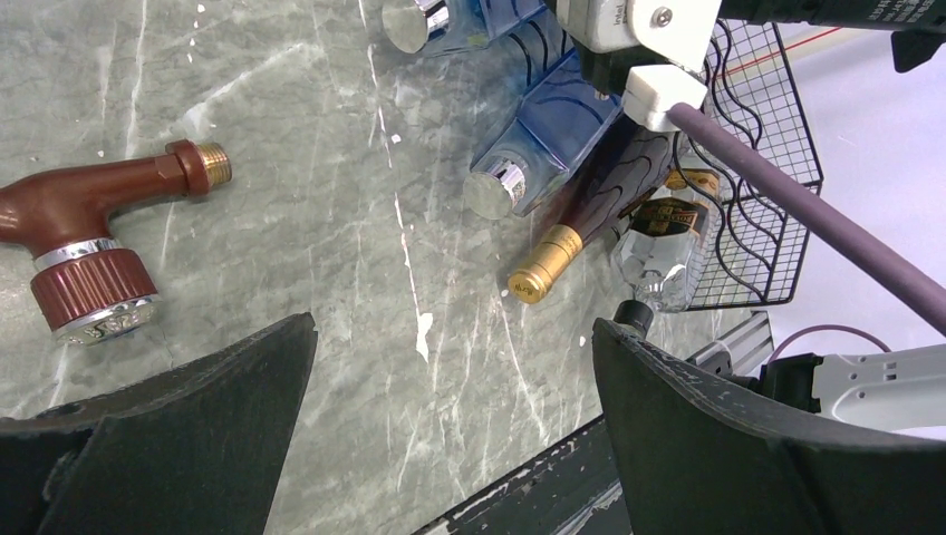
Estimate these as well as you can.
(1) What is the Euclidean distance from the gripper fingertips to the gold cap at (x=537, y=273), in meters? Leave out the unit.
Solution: 0.199
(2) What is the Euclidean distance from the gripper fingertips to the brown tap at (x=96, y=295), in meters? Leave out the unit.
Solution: 0.143
